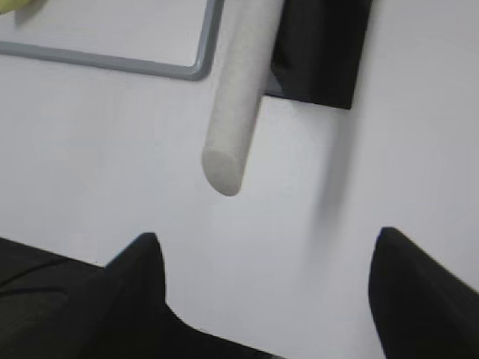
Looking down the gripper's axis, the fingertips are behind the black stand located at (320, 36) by 22.6 centimetres.
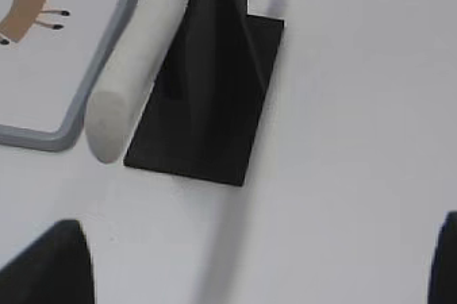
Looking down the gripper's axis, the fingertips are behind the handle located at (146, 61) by 17.4 centimetres.
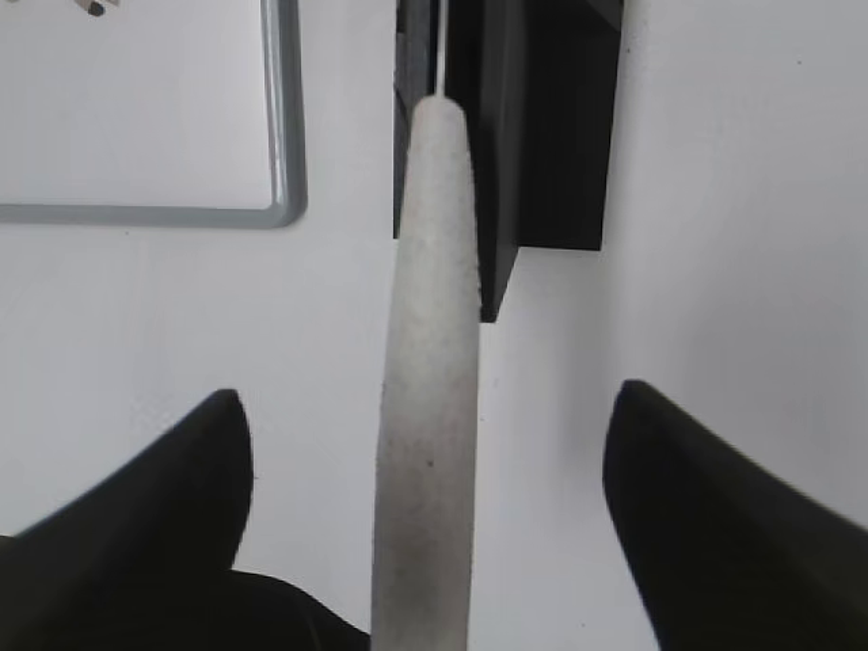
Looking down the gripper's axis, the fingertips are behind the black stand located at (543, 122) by 14.1 centimetres.
